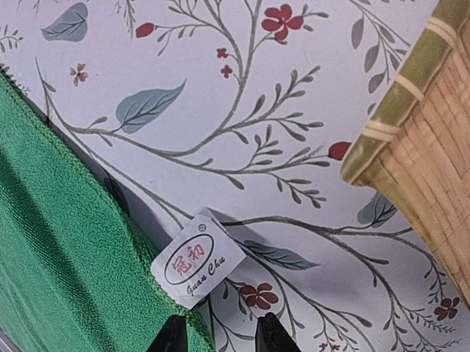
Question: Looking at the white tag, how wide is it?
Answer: about 2.4 cm

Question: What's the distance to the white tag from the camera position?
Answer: about 10.1 cm

